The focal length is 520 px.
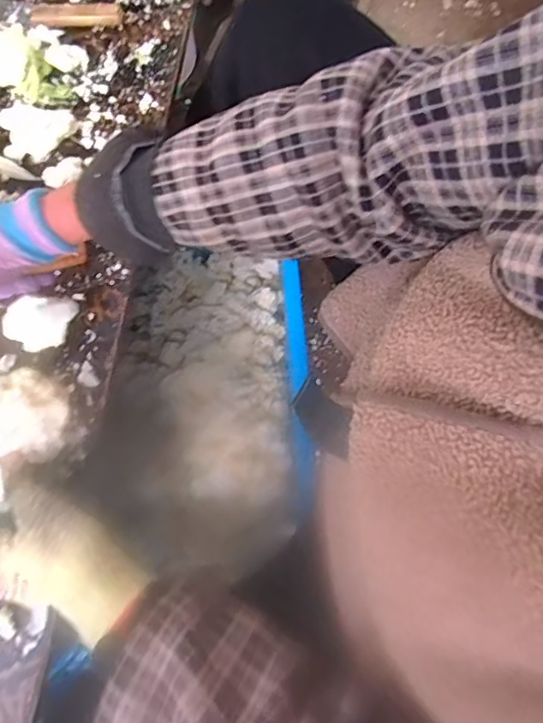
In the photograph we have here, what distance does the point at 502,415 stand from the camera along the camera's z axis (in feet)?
0.783

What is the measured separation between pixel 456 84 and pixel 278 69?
26.9cm

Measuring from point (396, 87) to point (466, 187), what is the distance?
69mm

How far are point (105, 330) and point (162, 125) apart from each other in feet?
0.768

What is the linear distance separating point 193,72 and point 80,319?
69.1cm

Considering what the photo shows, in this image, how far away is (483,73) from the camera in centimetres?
20.4

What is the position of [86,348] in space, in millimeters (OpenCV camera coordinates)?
(-175, -19, 522)

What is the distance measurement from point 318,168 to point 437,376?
5.79 inches

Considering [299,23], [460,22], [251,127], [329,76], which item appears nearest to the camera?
[329,76]

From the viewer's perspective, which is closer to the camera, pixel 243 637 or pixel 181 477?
pixel 243 637

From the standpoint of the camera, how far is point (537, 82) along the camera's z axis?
0.189 m

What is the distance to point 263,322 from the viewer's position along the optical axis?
0.734m

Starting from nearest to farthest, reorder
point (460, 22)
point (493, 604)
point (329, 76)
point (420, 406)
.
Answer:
point (493, 604) → point (420, 406) → point (329, 76) → point (460, 22)

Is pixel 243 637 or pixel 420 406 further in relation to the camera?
pixel 243 637

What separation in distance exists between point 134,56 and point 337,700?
24.44 inches

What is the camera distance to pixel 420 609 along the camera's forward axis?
9.28 inches

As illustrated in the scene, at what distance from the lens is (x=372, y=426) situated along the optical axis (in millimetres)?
271

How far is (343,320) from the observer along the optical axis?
1.405 feet

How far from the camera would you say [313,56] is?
0.411m

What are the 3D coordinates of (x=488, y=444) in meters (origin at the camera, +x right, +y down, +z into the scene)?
(0.097, 0.034, 0.233)

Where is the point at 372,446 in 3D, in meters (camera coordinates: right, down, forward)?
(0.052, 0.039, 0.269)

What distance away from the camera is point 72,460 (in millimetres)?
506

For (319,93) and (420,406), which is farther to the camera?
(319,93)
